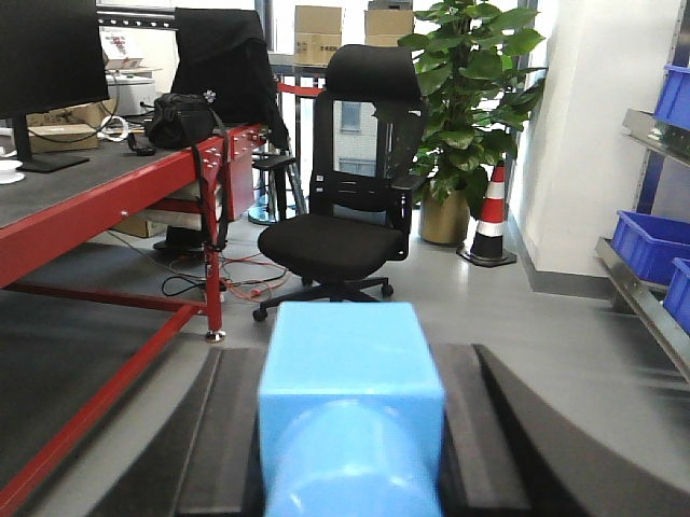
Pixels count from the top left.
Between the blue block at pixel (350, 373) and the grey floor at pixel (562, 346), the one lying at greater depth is the grey floor.
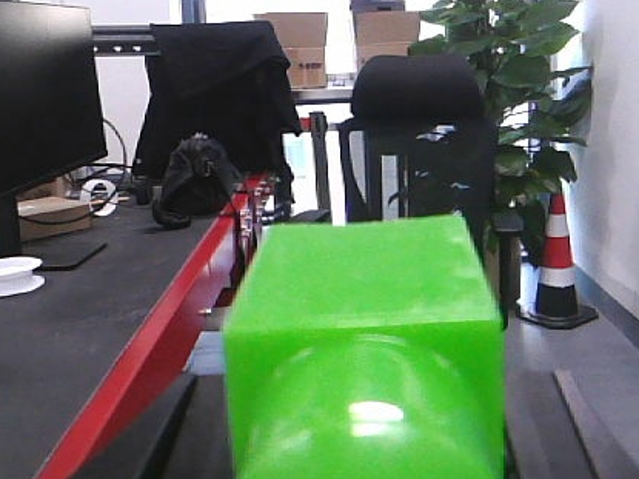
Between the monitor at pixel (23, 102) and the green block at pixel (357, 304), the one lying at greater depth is the monitor.
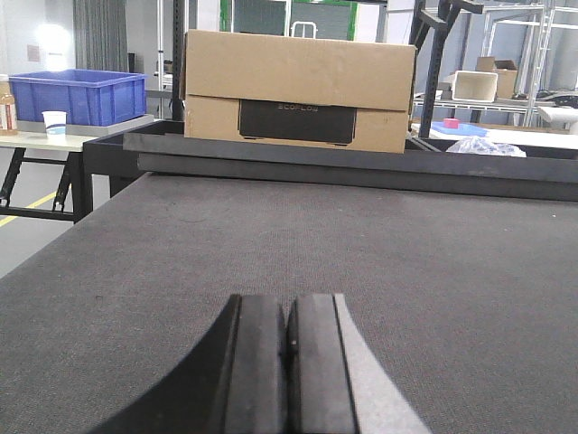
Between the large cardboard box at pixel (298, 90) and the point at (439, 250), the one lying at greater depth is the large cardboard box at pixel (298, 90).
